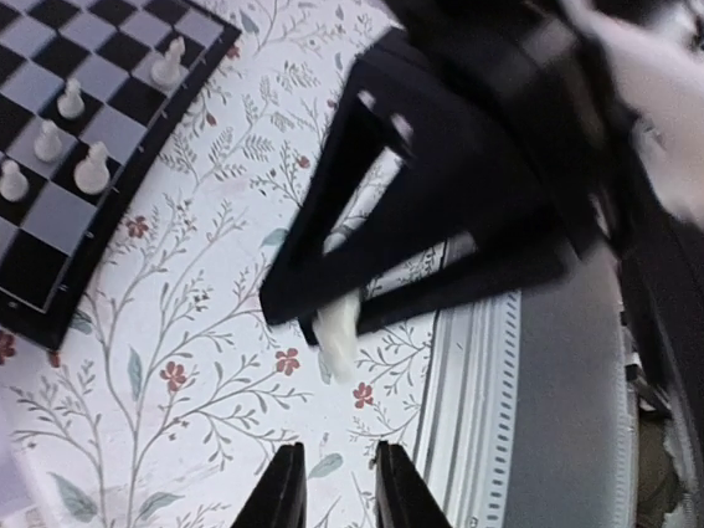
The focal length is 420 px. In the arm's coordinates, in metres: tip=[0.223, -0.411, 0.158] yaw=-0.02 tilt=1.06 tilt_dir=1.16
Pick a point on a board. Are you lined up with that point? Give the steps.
Board: at (36, 21)
Going straight down, the gripper lands at: (189, 449)
Error right in the image ≈ -0.167 m
Error up in the image ≈ 0.230 m
Image right, in the arm's axes = (cos(yaw), sin(yaw)) = (cos(-0.02), sin(-0.02)) = (1.000, -0.020)
Image up, in the arm's axes = (-sin(yaw), cos(yaw)) = (0.020, 1.000)
Move = error right * image right + error up * image up = -0.167 * (1.000, -0.020) + 0.230 * (0.020, 1.000) = (-0.162, 0.233) m
New position = tip + move = (0.223, -0.411) + (-0.162, 0.233) = (0.061, -0.178) m
Distance to move = sqrt((-0.162)^2 + 0.233^2) = 0.284 m
Lined up (within 0.02 m)? 0.284 >= 0.02, so no
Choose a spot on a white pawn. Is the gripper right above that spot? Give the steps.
White pawn: at (91, 174)
Going straight down, the gripper lands at: (189, 449)
Error right in the image ≈ -0.083 m
Error up in the image ≈ 0.127 m
Image right, in the arm's axes = (cos(yaw), sin(yaw)) = (cos(-0.02), sin(-0.02)) = (1.000, -0.020)
Image up, in the arm's axes = (-sin(yaw), cos(yaw)) = (0.020, 1.000)
Move = error right * image right + error up * image up = -0.083 * (1.000, -0.020) + 0.127 * (0.020, 1.000) = (-0.080, 0.129) m
New position = tip + move = (0.223, -0.411) + (-0.080, 0.129) = (0.143, -0.282) m
Distance to move = sqrt((-0.080)^2 + 0.129^2) = 0.152 m
Lined up (within 0.02 m)? 0.152 >= 0.02, so no
